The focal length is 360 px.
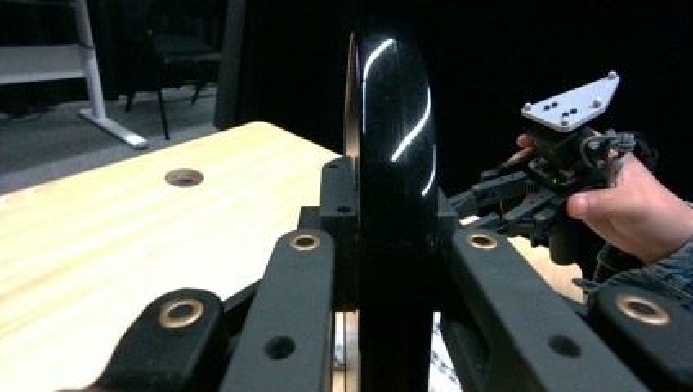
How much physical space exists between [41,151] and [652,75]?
2083mm

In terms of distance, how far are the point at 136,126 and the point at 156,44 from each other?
0.434m

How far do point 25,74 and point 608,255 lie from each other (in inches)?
82.30

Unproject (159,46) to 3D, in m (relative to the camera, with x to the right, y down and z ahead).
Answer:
(-0.932, -0.751, 1.759)

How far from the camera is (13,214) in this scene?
0.362m

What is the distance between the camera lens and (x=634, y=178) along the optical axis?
273 mm

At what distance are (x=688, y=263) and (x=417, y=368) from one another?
0.991 feet

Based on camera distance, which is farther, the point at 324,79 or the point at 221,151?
the point at 324,79

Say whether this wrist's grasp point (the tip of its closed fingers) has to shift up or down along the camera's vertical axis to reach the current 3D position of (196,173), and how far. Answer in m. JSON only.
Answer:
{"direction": "up", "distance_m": 0.027}

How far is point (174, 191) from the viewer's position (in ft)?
1.476

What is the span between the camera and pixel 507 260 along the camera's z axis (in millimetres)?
69

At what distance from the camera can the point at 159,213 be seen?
410 millimetres

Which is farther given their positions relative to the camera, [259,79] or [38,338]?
[259,79]

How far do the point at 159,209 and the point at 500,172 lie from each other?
0.377m

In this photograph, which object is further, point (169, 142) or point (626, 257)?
point (169, 142)

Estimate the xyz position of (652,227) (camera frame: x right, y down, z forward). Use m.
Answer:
(0.237, 0.024, 0.272)

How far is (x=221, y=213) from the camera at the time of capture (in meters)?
0.433

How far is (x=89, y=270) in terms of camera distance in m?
0.324

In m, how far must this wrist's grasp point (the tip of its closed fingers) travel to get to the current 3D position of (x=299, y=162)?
0.488

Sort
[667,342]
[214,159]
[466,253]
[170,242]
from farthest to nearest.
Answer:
[214,159] > [170,242] > [466,253] > [667,342]

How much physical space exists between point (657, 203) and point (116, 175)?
567mm

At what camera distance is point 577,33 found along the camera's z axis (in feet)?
2.226

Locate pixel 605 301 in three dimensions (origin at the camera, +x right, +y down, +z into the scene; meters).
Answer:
(0.043, 0.017, 0.059)

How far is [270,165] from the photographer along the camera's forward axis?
55.7cm

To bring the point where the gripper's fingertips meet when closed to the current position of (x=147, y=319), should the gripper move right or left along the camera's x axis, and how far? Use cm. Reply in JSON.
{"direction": "left", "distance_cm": 3.6}

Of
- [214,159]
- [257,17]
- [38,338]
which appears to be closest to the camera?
[38,338]

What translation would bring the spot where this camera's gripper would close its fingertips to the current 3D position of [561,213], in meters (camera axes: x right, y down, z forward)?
(0.171, 0.018, 0.180)
